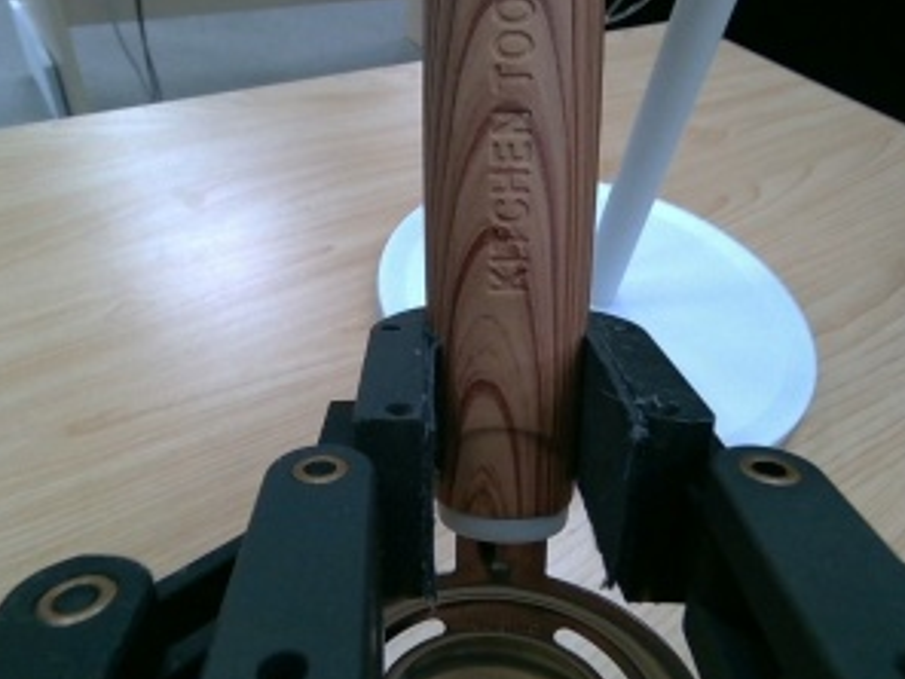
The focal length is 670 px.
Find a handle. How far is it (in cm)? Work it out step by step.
Position in the image: (515, 41)
Edge pixels: (429, 266), (588, 266)
Apparent span = 588 − 429 = 159 px
Actual span ≈ 2.3 cm
Distance = focal length × actual span / apparent span = 670 × 2.3 / 159 = 9.7 cm
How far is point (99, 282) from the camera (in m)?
0.31
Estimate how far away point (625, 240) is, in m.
0.29
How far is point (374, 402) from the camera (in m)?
0.08
